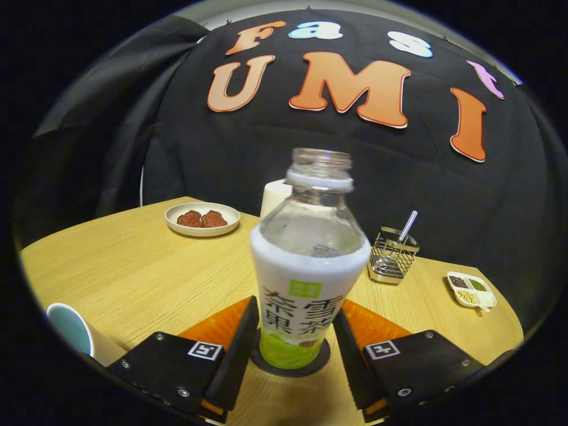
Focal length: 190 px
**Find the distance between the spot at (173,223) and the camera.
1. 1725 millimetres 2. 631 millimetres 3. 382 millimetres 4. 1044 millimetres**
3.

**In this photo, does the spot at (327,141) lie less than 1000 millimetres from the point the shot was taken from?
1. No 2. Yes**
2.

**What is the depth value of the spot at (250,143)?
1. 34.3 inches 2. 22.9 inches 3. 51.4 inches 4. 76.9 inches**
2.

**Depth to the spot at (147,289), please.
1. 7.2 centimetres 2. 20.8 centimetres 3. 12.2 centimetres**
2.

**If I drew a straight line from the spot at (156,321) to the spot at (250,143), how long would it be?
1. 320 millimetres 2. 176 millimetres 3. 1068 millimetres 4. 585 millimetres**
4.

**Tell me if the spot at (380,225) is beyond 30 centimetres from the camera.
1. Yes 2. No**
1.

